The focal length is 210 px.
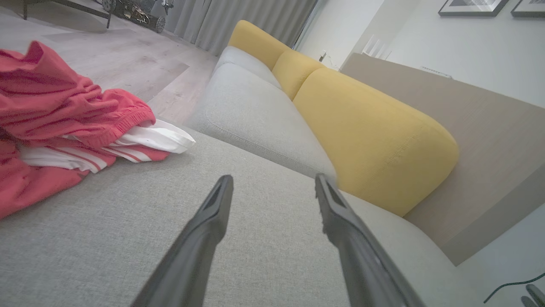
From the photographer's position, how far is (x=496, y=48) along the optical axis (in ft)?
3.38

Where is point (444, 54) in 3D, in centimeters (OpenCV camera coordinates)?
(111.9, -70.5, 130.2)

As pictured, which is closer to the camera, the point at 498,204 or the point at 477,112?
the point at 498,204

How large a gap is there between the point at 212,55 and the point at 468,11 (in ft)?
10.23

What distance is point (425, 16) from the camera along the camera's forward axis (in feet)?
5.07

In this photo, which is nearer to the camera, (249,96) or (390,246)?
(390,246)

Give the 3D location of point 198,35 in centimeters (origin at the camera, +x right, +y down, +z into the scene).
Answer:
(-116.7, -199.2, 319.9)

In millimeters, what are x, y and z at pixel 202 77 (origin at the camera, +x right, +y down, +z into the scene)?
(-716, -871, 2104)

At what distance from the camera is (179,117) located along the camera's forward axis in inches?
47.98

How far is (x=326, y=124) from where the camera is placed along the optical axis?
109.5 centimetres

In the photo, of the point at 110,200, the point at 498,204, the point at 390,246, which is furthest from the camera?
the point at 498,204

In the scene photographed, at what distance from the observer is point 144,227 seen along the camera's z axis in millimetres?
217

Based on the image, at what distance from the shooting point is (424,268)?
17.87 inches

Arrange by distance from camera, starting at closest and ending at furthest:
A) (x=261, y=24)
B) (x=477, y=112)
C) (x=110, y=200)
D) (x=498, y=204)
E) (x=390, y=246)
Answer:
(x=110, y=200)
(x=390, y=246)
(x=498, y=204)
(x=477, y=112)
(x=261, y=24)

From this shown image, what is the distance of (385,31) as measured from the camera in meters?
1.72

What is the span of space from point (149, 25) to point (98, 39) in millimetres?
1366

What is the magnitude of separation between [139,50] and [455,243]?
2489 millimetres

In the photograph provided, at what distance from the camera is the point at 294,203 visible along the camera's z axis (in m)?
0.39

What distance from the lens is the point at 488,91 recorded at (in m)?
0.78

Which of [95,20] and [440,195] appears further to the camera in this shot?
[95,20]

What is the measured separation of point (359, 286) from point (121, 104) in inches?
13.52

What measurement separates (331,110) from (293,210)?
0.86 metres

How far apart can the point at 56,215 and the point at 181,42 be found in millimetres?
3437
